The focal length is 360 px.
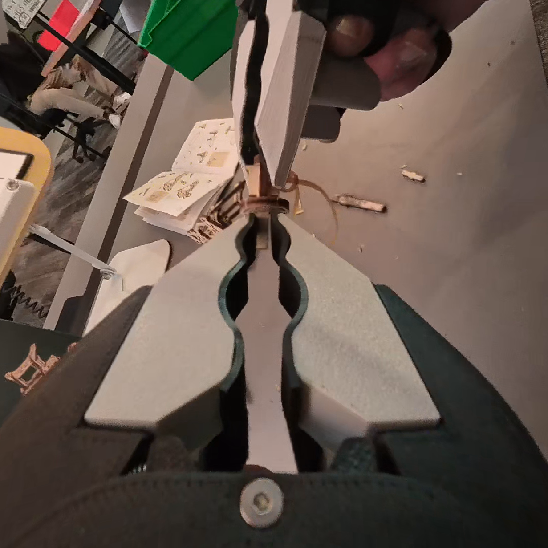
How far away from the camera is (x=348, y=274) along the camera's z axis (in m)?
0.10

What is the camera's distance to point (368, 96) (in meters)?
0.16

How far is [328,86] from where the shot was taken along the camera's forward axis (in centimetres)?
15.0

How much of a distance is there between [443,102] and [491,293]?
0.516 feet

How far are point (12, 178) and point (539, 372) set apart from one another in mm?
450

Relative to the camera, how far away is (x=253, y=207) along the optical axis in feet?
0.48

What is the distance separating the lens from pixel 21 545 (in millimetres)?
47

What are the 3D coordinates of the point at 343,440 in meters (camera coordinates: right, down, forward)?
(0.013, 0.030, 0.068)

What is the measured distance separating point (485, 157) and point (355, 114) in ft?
0.44

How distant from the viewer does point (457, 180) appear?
0.801 ft

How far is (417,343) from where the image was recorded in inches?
3.15

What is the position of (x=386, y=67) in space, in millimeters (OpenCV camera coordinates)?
(56, -104, 175)

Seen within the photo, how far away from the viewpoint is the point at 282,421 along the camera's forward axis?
10.53 inches

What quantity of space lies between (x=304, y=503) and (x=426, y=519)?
0.02m

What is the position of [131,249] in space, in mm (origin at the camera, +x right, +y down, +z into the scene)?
(-212, -40, 525)

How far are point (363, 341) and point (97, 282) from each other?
575 mm

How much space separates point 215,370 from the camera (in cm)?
7.3

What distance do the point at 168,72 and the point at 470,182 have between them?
710 mm
